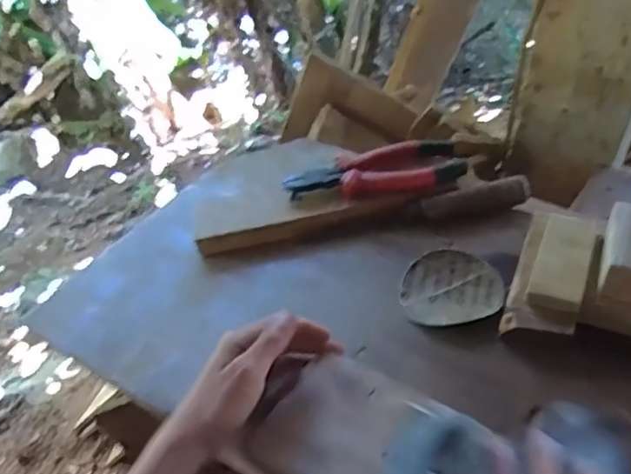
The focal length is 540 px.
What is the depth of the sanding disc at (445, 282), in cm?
49.0
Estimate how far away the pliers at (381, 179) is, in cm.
56.3
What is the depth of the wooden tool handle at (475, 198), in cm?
54.8
